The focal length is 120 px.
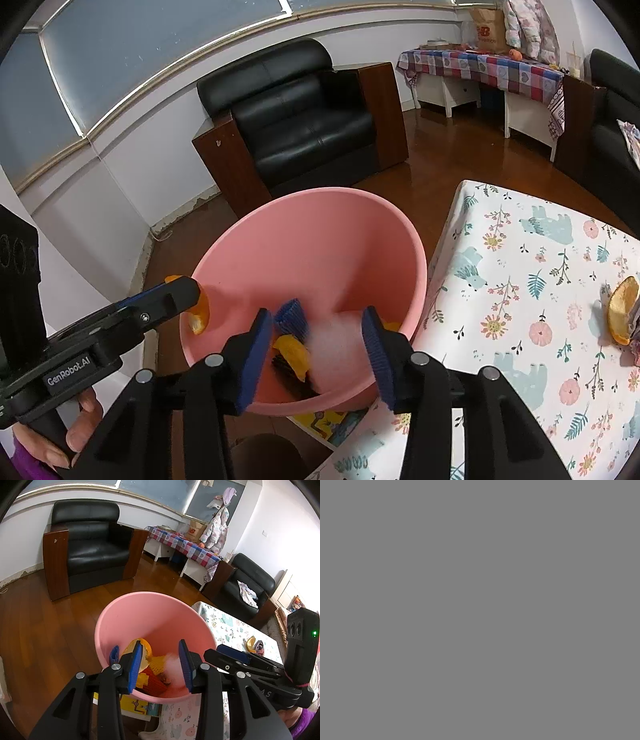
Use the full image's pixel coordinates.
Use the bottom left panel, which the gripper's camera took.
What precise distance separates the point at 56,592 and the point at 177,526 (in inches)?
95.56

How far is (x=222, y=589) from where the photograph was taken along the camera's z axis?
132.9cm

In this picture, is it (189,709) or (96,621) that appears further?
(96,621)

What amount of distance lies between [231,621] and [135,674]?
38.7 centimetres

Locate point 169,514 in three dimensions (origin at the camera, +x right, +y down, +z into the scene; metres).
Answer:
(0.165, -1.750, 1.699)

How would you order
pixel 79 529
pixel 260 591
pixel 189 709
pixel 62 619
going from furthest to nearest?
pixel 260 591, pixel 79 529, pixel 62 619, pixel 189 709

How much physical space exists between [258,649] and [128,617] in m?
0.392

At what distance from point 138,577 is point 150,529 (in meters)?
0.993

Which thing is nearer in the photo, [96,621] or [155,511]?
[96,621]

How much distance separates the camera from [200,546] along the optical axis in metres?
1.428

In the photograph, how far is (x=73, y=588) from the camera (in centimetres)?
78.4

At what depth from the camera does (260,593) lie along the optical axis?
1311 mm

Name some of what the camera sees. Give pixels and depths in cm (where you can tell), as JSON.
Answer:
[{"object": "checked cloth", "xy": [184, 544], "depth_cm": 145.5}, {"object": "blurred pale pink-white wad", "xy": [172, 662]}, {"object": "yellow picture book", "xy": [138, 706], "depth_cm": 27.6}, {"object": "pink bin", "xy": [140, 616], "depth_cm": 29.2}, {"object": "table", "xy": [230, 628], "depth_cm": 34.9}, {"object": "black armchair", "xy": [90, 546], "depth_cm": 79.3}]

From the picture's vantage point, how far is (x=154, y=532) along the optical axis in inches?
64.90

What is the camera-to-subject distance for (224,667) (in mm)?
120

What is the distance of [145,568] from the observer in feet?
5.193

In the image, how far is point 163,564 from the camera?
6.297 ft

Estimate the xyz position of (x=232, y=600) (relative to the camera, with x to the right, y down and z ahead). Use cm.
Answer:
(84.4, -13.4, 125.2)
